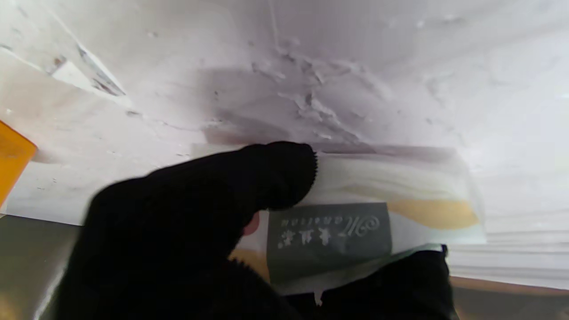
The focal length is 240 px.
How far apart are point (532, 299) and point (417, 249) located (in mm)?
446

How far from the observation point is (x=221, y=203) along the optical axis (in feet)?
0.221

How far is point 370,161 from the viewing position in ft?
0.336

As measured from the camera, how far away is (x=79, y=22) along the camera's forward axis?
6.8 cm

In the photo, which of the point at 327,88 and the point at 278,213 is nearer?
the point at 327,88

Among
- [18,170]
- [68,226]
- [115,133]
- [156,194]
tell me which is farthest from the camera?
[68,226]

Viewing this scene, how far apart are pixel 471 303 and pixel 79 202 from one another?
549 millimetres

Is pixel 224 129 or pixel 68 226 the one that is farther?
pixel 68 226

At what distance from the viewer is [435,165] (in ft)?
0.326

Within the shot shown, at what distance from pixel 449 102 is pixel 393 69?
0.074ft

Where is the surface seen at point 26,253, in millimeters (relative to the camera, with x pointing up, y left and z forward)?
(-161, 461, 429)

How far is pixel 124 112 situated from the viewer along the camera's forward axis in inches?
4.08

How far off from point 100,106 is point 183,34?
0.062 m

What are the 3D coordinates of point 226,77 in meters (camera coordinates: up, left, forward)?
(0.028, 0.018, 0.078)

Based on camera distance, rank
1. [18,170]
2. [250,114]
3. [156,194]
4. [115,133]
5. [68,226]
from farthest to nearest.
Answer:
[68,226] → [18,170] → [115,133] → [250,114] → [156,194]

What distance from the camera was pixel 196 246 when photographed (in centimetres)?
6.1

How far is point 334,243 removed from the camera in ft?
0.306

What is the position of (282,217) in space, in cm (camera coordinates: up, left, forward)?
(-2.1, 0.0, 9.7)

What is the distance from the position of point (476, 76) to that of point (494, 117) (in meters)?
0.021

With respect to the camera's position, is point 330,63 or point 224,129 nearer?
point 330,63

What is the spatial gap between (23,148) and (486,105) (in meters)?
0.226

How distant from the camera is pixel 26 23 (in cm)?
7.1

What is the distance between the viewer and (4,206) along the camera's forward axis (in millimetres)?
387
